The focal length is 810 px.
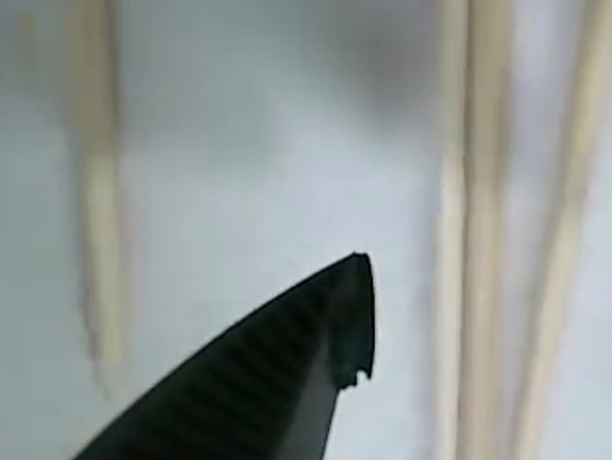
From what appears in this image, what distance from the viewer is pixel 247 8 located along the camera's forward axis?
0.128 meters

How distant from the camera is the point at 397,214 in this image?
0.465ft

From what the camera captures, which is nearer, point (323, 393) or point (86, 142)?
point (323, 393)

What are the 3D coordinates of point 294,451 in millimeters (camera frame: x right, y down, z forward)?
(-1, 27, 102)

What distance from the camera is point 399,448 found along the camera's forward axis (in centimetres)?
16.8

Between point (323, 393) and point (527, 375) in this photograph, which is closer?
point (323, 393)

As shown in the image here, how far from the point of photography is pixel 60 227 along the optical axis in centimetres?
15.2

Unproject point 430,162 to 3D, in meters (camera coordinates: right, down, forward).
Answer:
(0.021, -0.011, 0.136)

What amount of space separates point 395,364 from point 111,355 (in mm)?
54

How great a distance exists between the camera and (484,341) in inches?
6.00

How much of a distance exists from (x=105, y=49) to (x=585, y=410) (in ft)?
0.361

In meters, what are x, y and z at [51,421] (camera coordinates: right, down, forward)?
(-0.050, 0.038, 0.175)

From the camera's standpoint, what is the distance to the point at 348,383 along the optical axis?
12.7 cm

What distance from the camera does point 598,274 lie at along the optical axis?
142 millimetres

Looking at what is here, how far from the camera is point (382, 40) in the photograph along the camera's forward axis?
0.415 ft

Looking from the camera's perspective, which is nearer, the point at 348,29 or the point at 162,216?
the point at 348,29

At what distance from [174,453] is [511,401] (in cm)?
8.4

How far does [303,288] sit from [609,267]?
57 mm

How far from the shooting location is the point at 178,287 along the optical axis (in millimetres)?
155

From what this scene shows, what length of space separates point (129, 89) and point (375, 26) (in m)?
0.042

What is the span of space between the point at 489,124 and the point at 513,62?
11mm
